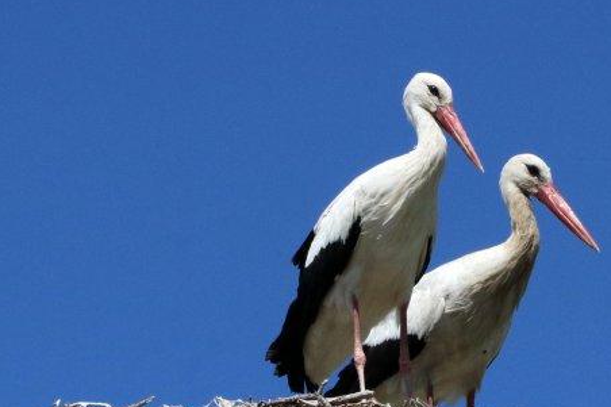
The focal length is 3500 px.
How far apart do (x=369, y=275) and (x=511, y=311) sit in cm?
191

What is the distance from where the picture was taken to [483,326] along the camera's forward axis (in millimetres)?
17636

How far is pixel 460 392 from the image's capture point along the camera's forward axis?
17868 millimetres

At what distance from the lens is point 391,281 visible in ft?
53.4

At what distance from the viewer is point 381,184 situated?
16092 millimetres

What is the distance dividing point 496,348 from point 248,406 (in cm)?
539

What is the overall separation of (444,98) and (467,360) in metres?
1.43

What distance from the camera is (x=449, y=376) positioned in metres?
17.8

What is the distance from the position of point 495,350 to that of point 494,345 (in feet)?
0.18

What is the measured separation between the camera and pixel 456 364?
17683 mm

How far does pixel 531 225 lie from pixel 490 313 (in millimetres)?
636

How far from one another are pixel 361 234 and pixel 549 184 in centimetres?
259

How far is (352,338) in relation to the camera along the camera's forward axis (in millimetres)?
16695

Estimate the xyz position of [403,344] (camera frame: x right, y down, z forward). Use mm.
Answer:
(468, 671, 16690)

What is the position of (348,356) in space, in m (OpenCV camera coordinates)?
(0.21, 0.74, 16.94)

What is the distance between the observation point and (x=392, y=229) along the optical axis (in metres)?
16.0

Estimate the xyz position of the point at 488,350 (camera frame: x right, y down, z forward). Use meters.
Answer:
(0.93, 0.75, 17.77)

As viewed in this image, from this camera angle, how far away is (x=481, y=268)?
17703mm
